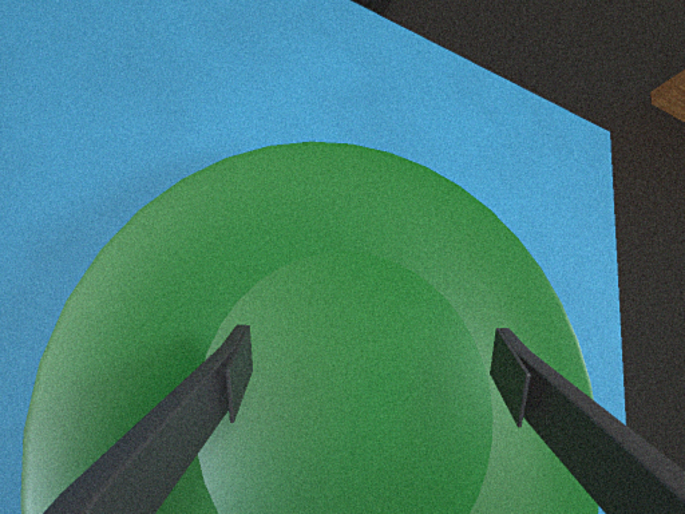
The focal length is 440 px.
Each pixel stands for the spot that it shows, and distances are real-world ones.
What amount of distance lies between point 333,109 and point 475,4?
1.668 m

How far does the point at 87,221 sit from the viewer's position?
18.4 centimetres

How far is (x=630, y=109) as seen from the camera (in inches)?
68.93

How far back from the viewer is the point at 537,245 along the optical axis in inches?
10.70

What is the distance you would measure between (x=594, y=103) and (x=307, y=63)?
179.5cm

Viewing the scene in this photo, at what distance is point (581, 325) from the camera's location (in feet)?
0.866

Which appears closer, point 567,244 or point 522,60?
point 567,244

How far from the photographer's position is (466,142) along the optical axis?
10.94 inches

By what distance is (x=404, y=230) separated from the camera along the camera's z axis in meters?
0.228

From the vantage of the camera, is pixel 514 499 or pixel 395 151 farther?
pixel 395 151

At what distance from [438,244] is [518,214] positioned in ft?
0.248

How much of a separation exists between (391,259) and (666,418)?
150.8 centimetres

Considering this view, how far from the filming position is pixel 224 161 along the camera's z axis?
7.62 inches

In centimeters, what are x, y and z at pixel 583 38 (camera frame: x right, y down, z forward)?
(99.2, -89.8, 179.1)

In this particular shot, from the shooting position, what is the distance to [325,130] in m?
0.242

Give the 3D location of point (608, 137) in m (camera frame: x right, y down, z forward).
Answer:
(0.203, -0.092, 0.334)

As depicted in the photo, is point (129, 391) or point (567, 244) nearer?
point (129, 391)
